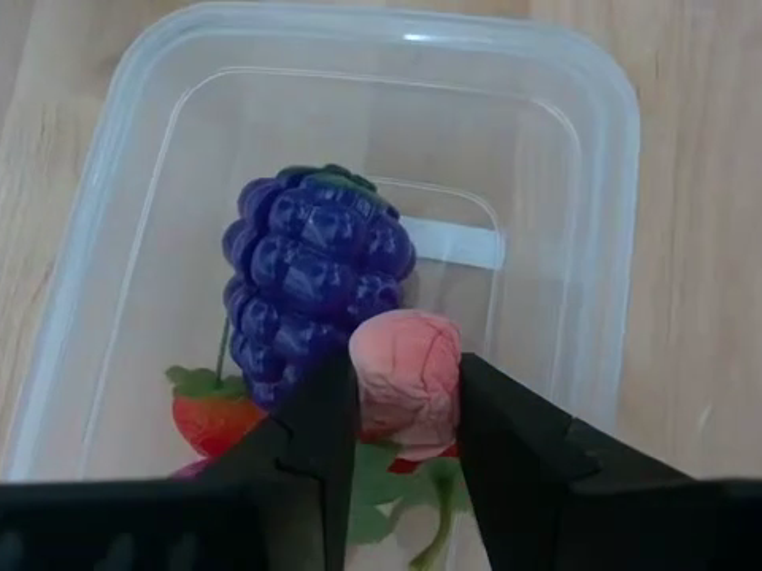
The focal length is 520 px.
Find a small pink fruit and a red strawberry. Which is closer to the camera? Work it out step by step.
Small pink fruit: pixel (405, 368), depth ≈ 9.5 cm
Red strawberry: pixel (210, 416), depth ≈ 13.2 cm
Depths: 9.5 < 13.2
Answer: small pink fruit
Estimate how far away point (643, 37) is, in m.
0.16
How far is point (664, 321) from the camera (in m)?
0.14
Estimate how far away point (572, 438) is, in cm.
6.8
